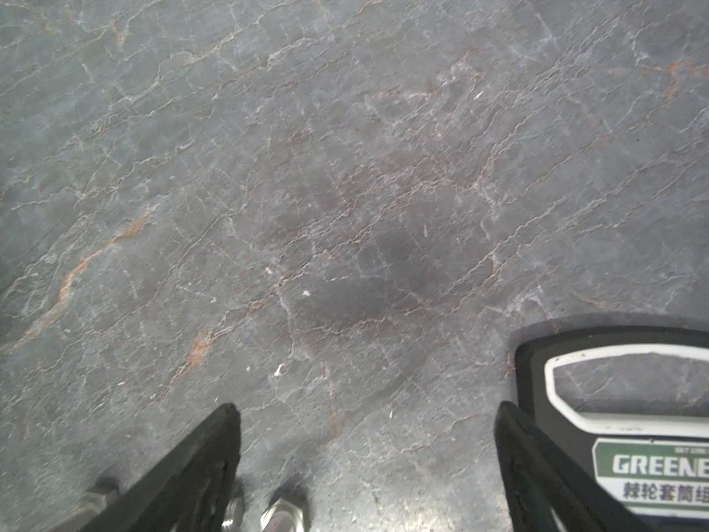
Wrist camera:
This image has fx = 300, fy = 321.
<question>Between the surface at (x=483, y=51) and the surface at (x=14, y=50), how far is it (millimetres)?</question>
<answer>401</answer>
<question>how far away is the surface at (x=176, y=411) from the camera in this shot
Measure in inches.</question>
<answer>7.7</answer>
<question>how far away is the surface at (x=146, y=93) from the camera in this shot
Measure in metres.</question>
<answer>0.242</answer>
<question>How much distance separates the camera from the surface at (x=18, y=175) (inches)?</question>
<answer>9.6</answer>
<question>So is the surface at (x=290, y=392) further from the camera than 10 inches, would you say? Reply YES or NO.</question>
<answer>NO</answer>
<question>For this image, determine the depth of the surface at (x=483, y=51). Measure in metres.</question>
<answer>0.207</answer>
